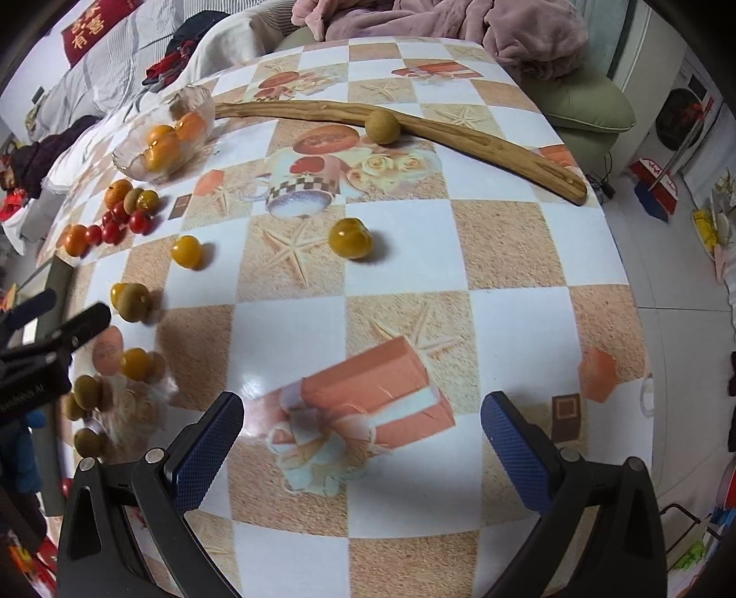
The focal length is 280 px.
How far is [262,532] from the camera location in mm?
112

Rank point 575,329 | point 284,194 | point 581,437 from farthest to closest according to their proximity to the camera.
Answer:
point 284,194 → point 575,329 → point 581,437

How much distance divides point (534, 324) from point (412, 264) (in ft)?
0.250

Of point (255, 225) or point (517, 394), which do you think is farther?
point (255, 225)

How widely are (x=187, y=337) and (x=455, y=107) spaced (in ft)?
0.933

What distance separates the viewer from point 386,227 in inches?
6.34

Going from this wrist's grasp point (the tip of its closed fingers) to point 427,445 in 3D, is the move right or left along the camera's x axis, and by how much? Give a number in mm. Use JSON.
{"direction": "right", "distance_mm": 30}

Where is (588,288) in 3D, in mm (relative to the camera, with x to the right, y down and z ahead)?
(141, -16, 134)

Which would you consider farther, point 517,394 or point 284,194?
point 284,194

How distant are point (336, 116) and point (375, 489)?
0.261 m

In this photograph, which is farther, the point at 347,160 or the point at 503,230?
the point at 347,160

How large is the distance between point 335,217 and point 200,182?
13.9cm

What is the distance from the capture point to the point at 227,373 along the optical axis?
0.142 meters

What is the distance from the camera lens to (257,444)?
129mm

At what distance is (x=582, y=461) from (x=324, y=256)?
154 millimetres

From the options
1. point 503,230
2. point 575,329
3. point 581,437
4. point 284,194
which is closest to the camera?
point 581,437

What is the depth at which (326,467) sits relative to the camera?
0.123 m

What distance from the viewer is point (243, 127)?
21.9 centimetres

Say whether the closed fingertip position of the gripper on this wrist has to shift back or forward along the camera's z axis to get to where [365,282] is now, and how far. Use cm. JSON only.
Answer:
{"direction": "forward", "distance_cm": 2.2}

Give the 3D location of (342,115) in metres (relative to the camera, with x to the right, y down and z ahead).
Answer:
(-0.016, -0.164, 0.191)

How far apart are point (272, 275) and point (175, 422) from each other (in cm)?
11.0

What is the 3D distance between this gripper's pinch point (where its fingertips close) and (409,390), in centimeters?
2.2

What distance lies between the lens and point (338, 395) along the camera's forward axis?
134mm

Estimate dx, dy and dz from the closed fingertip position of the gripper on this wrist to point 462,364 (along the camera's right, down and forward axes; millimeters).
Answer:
(49, -12, 3)

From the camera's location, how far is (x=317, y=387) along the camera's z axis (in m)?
0.136

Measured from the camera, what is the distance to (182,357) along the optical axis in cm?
14.8

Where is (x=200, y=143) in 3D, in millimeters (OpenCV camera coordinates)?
(-155, -165, 204)
